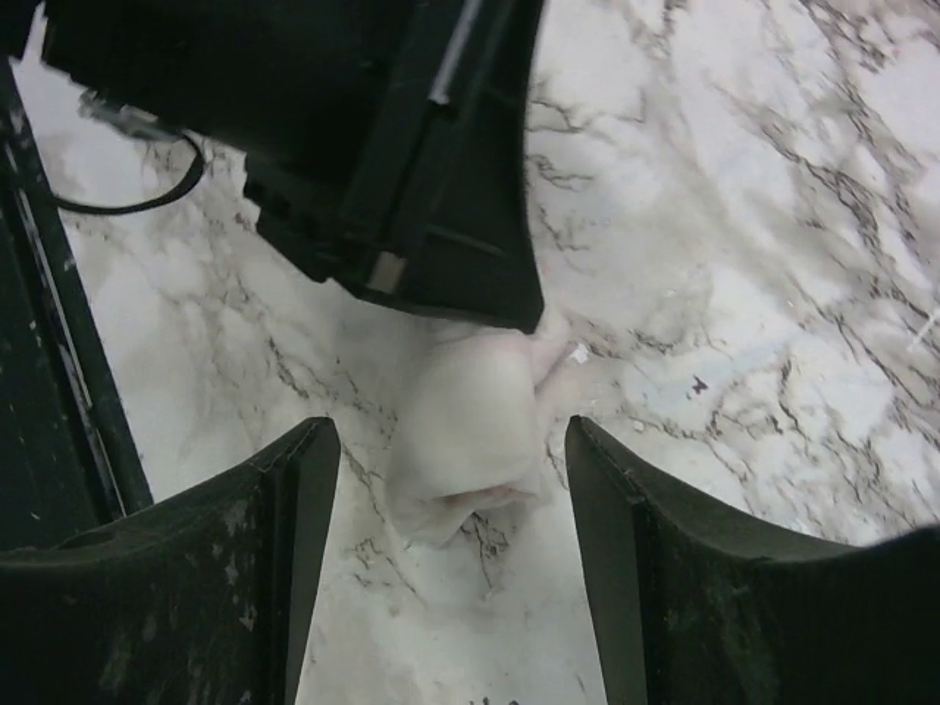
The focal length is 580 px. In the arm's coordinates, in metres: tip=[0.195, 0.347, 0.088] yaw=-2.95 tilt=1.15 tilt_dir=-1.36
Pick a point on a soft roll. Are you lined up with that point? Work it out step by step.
Soft roll: pixel (470, 434)
Spot straight below the gripper: (464, 450)
Gap right in the picture ≈ 0.002 m
Gap up in the picture ≈ 0.006 m
Picture right, in the arm's axes = (cos(yaw), sin(yaw)) = (cos(-2.95), sin(-2.95)) = (-0.982, -0.190)
Picture up, in the arm's axes = (-sin(yaw), cos(yaw)) = (0.190, -0.982)
Move = gap right × picture right + gap up × picture up = 0.002 × (-0.982, -0.190) + 0.006 × (0.190, -0.982) = (-0.001, -0.006) m
New position = tip + move = (0.195, 0.347) + (-0.001, -0.006) = (0.194, 0.341) m
Length of the move = √((-0.001)² + (-0.006)²) = 0.006 m
Lined up (within 0.02 m)? 0.006 < 0.02, so yes
